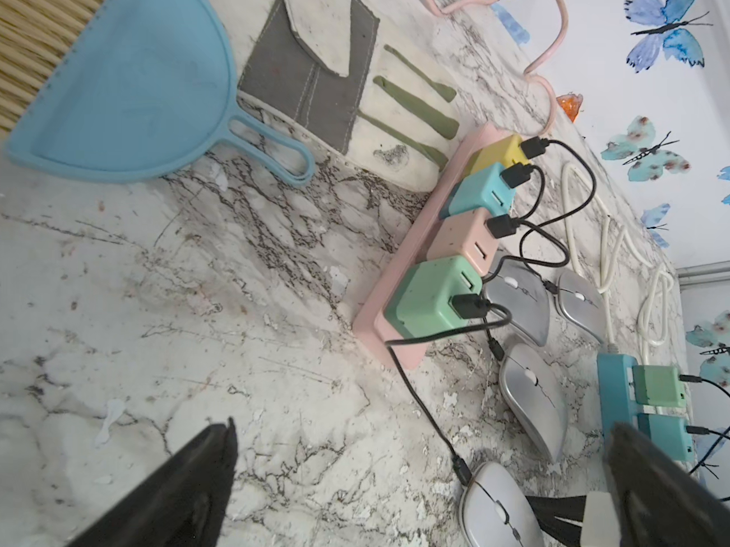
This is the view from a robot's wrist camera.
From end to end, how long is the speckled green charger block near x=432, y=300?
0.058 m
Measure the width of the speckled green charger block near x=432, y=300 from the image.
0.041 m
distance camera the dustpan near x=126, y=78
0.174 m
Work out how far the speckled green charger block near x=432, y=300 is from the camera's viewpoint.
0.199 m
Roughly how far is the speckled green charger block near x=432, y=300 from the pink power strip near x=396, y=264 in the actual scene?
0.063 m
